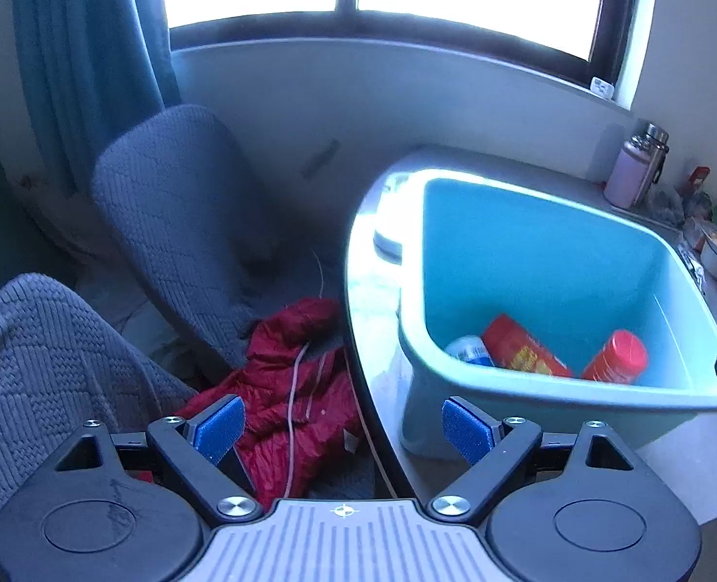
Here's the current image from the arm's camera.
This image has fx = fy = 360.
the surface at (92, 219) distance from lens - 83 cm
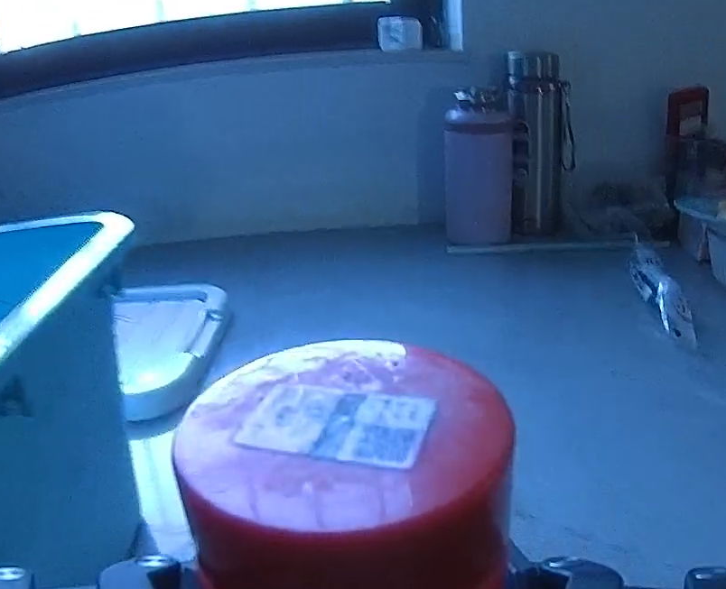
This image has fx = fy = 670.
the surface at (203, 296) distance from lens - 66 cm
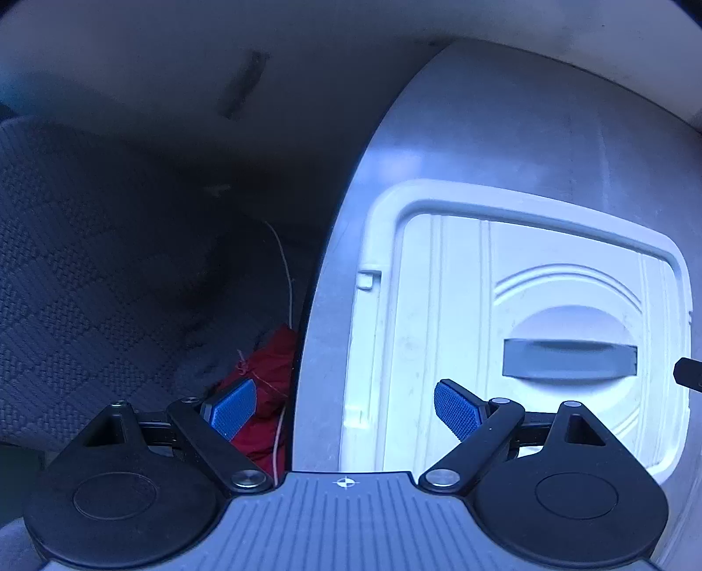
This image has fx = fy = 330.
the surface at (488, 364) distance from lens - 23 cm
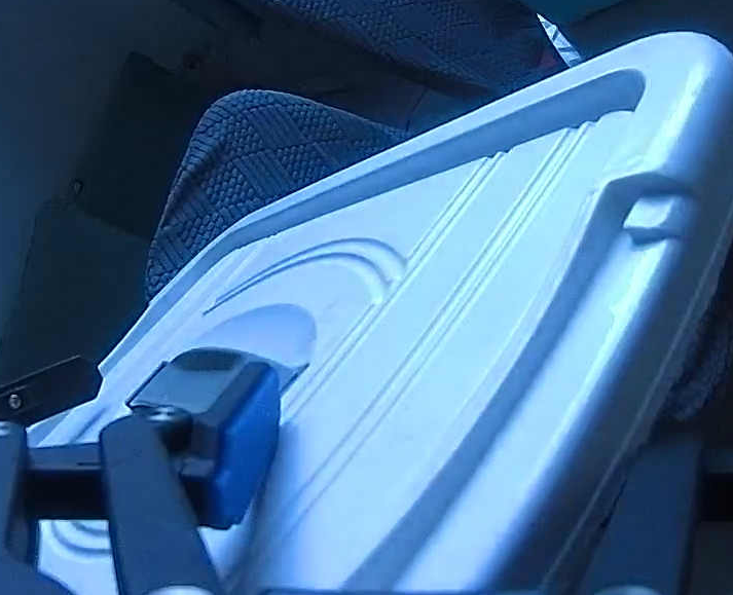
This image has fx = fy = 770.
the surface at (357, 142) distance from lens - 103 cm
